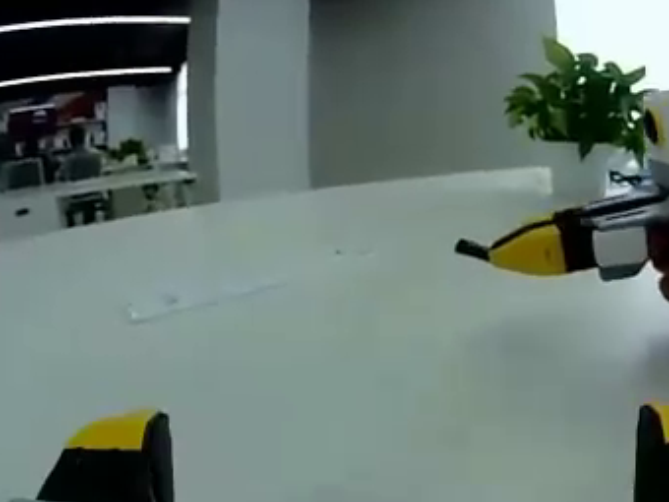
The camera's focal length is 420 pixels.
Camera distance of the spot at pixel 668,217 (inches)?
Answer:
Close to 6.8in.
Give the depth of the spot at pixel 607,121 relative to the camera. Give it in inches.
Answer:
About 25.1in from the camera.
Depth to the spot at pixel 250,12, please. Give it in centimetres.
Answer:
Estimated at 211.0cm.
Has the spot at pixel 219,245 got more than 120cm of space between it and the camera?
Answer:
no
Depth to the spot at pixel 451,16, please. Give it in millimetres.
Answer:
Roughly 2194mm from the viewpoint.
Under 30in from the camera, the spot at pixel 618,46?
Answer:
no
